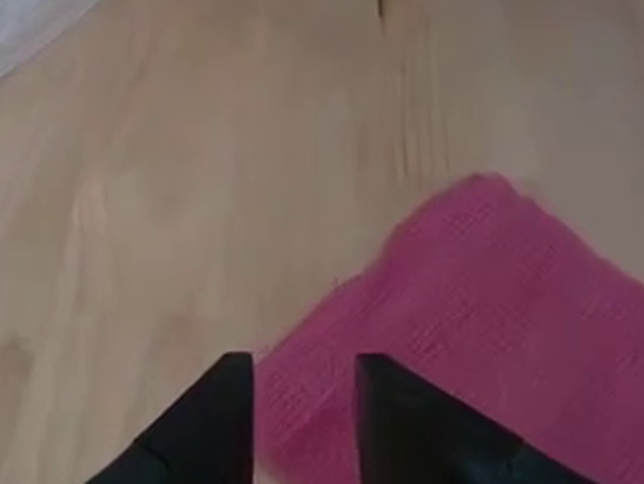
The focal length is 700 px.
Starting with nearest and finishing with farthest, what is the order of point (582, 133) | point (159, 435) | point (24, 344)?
point (159, 435), point (24, 344), point (582, 133)

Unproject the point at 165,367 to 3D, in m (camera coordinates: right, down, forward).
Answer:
(-0.037, 0.029, 0.160)

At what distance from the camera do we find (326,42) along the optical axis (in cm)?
23.0

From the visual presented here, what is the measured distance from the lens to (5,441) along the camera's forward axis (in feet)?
0.480

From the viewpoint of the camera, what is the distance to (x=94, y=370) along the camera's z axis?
0.158 metres

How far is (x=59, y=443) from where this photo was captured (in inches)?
5.79

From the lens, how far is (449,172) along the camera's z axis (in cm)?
20.0

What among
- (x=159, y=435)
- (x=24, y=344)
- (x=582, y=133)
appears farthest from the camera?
(x=582, y=133)

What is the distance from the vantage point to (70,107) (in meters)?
0.208

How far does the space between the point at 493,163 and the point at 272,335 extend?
8.2cm

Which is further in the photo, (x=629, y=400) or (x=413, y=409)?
(x=629, y=400)

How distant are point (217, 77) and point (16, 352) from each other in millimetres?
106

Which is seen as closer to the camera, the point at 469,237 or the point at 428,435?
the point at 428,435

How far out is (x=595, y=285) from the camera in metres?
0.180

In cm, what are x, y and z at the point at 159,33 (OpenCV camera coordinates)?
(-5.4, -6.9, 22.9)

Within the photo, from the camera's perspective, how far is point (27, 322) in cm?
16.4

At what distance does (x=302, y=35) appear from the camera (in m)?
0.231

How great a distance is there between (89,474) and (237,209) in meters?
0.078

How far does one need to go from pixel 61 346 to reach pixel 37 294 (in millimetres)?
17

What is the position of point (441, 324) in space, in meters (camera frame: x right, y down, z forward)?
(0.028, 0.020, 0.171)

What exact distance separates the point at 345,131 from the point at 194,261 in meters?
0.061

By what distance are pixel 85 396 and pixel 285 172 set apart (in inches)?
3.21

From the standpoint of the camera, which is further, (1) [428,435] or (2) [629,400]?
(2) [629,400]
